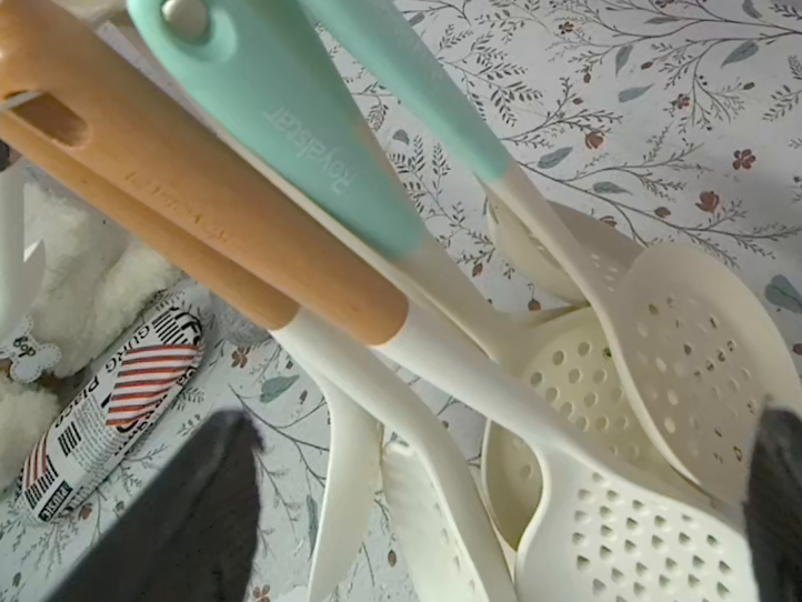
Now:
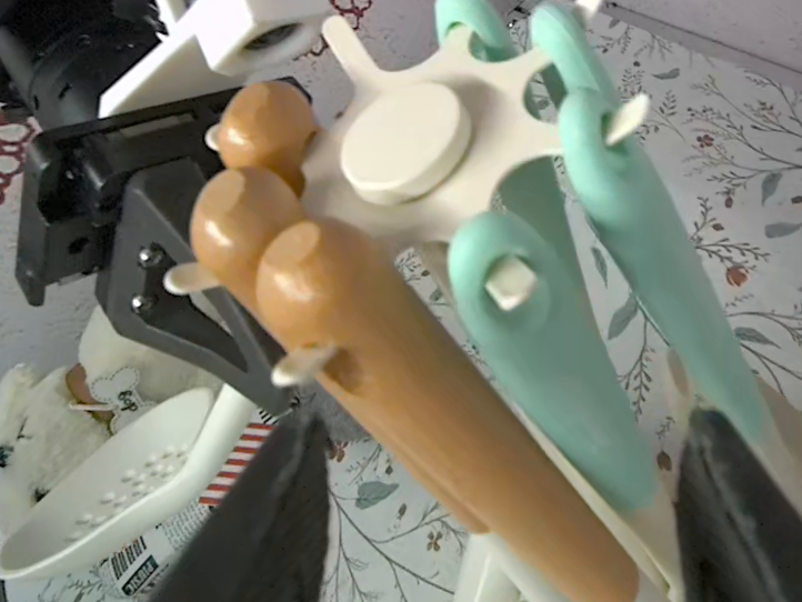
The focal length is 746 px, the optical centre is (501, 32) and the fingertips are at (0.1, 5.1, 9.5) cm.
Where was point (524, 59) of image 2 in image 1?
out of view
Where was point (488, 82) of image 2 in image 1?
out of view
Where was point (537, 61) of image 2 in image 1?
out of view
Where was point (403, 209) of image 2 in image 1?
out of view
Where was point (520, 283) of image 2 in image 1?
[198, 15]
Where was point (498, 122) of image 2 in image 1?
out of view
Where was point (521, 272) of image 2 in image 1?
[198, 5]
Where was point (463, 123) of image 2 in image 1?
out of view
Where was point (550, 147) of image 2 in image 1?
out of view
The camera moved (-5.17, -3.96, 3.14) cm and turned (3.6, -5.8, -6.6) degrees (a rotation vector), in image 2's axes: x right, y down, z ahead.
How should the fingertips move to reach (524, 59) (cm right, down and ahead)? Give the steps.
Same point in image 1: out of view, so can't triangulate
Estimated depth ≈ 16.2 cm
Right of the camera = (x − centre x) × depth ÷ focal length = (524 − 501) × 16.2 ÷ 746 = 0.5 cm
Down from the camera = (y − centre y) × depth ÷ focal length = (59 − 32) × 16.2 ÷ 746 = 0.6 cm
Offset = (right, down, depth) − fingertips = (0.5, 0.6, 16.2) − (0.1, 5.1, 9.5) = (0.4, -4.5, 6.7) cm
If I closed now, would that point be between the fingertips? no
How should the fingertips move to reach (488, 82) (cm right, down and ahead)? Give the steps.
Same point in image 1: out of view, so can't triangulate
Estimated depth ≈ 16.1 cm
Right of the camera = (x − centre x) × depth ÷ focal length = (488 − 501) × 16.1 ÷ 746 = -0.3 cm
Down from the camera = (y − centre y) × depth ÷ focal length = (82 − 32) × 16.1 ÷ 746 = 1.1 cm
Offset = (right, down, depth) − fingertips = (-0.3, 1.1, 16.1) − (0.1, 5.1, 9.5) = (-0.4, -4.0, 6.6) cm
If I closed now, would that point be between the fingertips? no
